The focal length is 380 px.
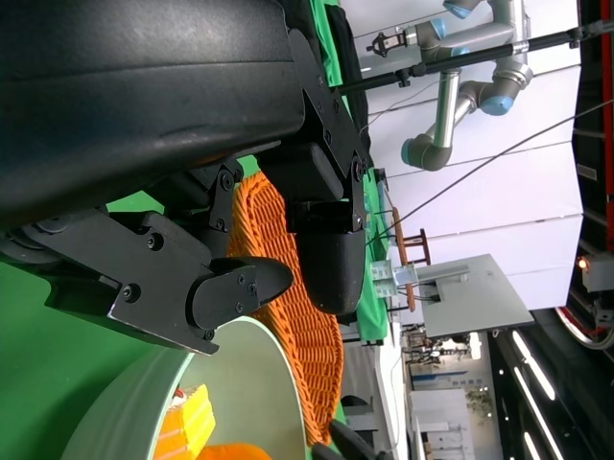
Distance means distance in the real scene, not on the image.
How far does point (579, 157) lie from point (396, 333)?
347.6cm

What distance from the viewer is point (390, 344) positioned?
1.414 m

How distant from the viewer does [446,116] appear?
4.521 ft

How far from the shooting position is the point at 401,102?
182.4cm

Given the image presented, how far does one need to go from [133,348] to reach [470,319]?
126.8 cm

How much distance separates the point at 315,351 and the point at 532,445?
19.697 feet

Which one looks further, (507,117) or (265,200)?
(507,117)

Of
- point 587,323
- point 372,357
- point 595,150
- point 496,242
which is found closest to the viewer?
point 372,357

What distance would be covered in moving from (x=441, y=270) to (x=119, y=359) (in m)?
1.477

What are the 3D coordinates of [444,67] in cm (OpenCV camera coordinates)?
(28.3, -35.4, 80.4)

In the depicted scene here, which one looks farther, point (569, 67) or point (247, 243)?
point (569, 67)

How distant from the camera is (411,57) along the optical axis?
4.928ft

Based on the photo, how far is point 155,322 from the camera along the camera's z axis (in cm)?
8.9

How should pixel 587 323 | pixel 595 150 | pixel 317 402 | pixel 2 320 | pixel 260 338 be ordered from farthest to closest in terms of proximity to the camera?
pixel 587 323
pixel 595 150
pixel 317 402
pixel 260 338
pixel 2 320

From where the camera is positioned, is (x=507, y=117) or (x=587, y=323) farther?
(x=587, y=323)

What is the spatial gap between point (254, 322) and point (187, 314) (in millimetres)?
182

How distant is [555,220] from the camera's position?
193.2cm

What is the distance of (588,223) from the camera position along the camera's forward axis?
392.4cm

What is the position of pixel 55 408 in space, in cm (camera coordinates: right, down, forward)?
(-14.8, 10.2, 21.2)

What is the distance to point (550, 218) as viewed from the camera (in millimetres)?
1944

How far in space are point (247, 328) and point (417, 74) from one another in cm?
70.8

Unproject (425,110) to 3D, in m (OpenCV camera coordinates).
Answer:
(0.545, -0.588, 1.822)

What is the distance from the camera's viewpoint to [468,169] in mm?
1938
